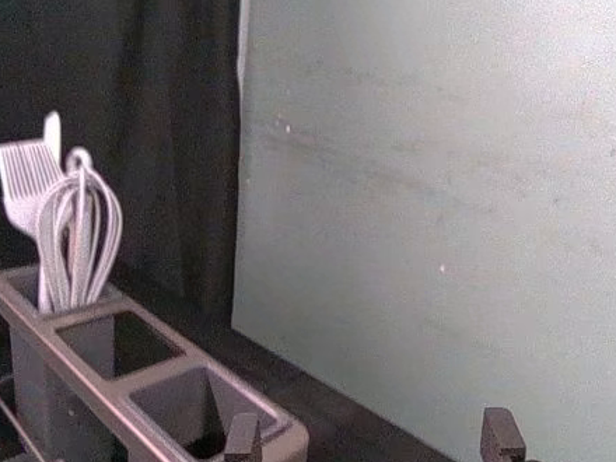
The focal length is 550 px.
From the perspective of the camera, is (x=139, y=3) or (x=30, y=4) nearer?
(x=30, y=4)

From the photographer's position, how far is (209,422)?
290 millimetres

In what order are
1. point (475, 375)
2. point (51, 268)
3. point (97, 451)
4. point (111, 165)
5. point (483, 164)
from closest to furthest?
point (51, 268)
point (97, 451)
point (483, 164)
point (475, 375)
point (111, 165)

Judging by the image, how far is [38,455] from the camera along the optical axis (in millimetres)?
325

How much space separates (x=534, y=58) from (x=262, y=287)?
0.62m

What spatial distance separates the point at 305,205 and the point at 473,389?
0.40 metres

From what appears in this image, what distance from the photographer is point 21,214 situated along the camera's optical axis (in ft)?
1.07

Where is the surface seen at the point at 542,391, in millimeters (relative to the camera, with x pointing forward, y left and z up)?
(720, -313, -214)

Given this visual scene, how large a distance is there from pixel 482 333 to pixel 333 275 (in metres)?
0.27

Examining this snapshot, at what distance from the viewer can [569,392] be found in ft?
2.29

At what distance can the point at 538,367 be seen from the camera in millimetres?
718

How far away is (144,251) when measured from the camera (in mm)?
1032

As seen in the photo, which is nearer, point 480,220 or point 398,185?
point 480,220

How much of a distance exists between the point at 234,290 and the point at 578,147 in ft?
2.28

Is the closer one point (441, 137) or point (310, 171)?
point (441, 137)

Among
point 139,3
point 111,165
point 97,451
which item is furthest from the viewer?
point 111,165

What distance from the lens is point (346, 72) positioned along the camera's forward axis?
830 millimetres

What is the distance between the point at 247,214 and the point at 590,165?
60.8cm

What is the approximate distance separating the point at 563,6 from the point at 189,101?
1.971 feet

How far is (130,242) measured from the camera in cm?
101.3

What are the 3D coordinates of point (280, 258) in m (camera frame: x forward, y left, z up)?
(1.002, 0.048, -0.049)

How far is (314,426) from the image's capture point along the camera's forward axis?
496 millimetres

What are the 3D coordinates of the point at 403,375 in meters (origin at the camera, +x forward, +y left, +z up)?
(0.868, -0.152, -0.229)
